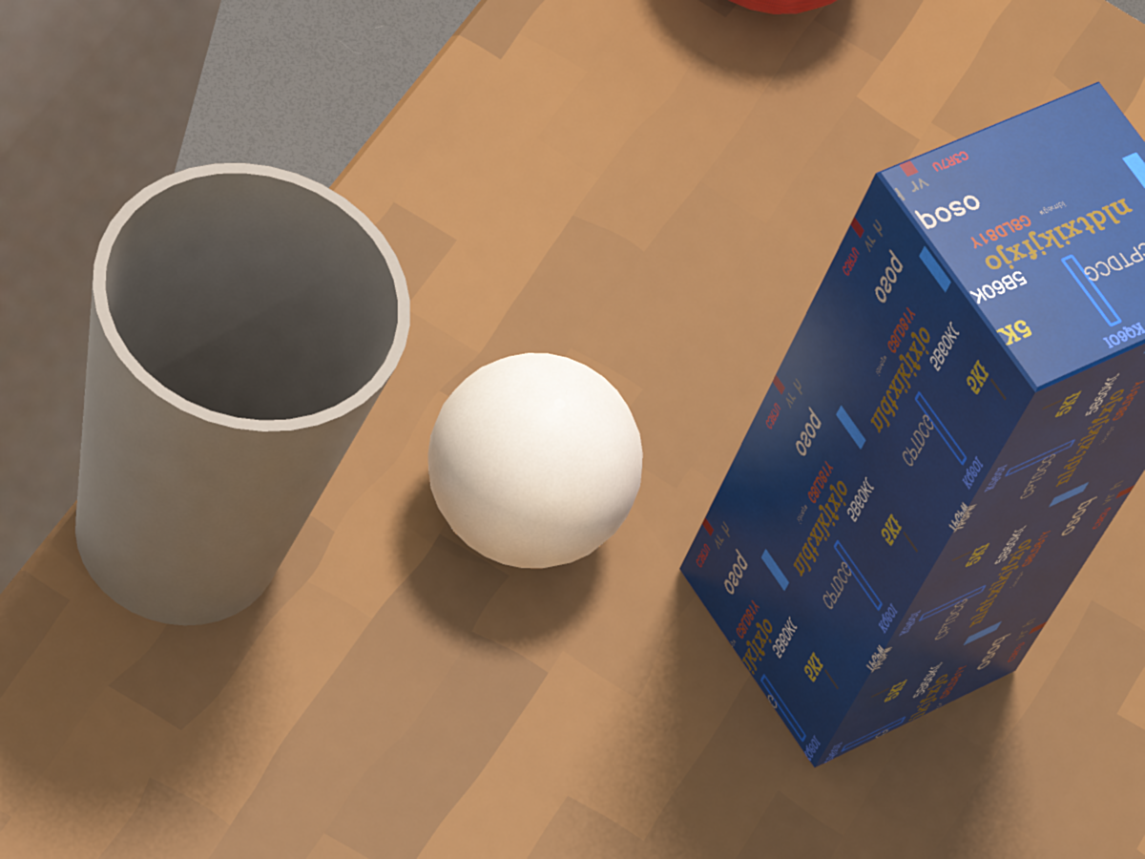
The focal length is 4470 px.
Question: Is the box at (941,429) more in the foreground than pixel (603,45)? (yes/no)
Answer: Yes

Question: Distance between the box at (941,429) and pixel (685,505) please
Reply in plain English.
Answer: The distance separating the box at (941,429) and pixel (685,505) is roughly 16.1 centimetres.

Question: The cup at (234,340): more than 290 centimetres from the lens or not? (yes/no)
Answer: No

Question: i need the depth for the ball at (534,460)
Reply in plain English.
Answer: The ball at (534,460) lies at roughly 115.2 centimetres from the camera.

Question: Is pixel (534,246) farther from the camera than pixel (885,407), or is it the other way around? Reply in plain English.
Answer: From the camera's viewpoint, the farther of pixel (534,246) and pixel (885,407) is pixel (534,246).

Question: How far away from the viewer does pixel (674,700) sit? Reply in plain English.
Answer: Judging by eye, pixel (674,700) is 118.5 centimetres from the camera.

